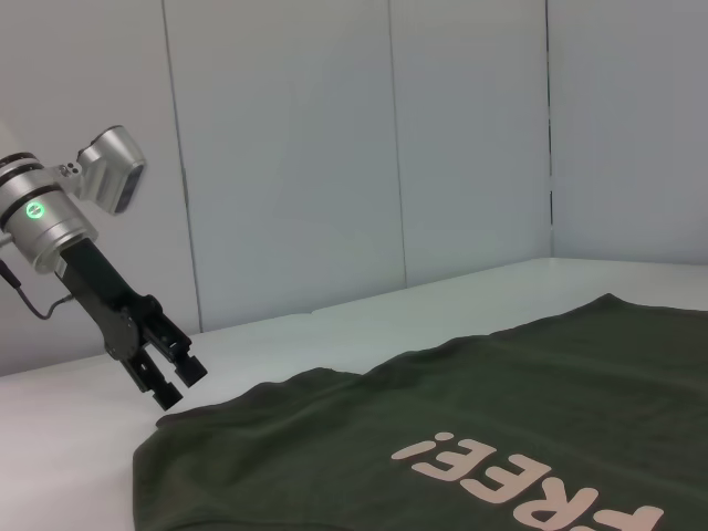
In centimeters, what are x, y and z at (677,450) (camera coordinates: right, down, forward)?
(20.5, 11.9, 43.8)

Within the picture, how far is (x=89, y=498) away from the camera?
1.454 feet

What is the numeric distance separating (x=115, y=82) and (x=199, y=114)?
115mm

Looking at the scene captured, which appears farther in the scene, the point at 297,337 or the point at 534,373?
the point at 297,337

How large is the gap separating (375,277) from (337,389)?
0.55 metres

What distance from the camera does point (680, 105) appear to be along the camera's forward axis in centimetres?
113.0

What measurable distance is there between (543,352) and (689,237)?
61.0cm

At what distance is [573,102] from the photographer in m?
1.30

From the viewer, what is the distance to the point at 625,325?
769 millimetres

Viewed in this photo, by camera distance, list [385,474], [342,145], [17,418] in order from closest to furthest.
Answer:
[385,474] → [17,418] → [342,145]

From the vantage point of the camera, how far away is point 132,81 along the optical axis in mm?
876

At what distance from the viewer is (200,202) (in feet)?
3.08

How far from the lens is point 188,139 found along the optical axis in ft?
3.03

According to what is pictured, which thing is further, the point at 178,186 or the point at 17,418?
the point at 178,186

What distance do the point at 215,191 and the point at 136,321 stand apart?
462 millimetres

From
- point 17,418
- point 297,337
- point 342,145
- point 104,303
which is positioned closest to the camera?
point 104,303

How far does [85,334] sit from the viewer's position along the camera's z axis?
2.804ft

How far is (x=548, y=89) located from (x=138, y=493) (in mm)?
1158

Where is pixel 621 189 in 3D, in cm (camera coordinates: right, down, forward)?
(48.0, -14.4, 124.3)

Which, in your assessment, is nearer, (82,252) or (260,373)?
(82,252)

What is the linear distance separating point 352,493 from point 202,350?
17.83 inches

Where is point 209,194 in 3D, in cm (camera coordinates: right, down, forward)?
(-21.2, -10.4, 94.6)

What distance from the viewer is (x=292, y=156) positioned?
102.3 cm
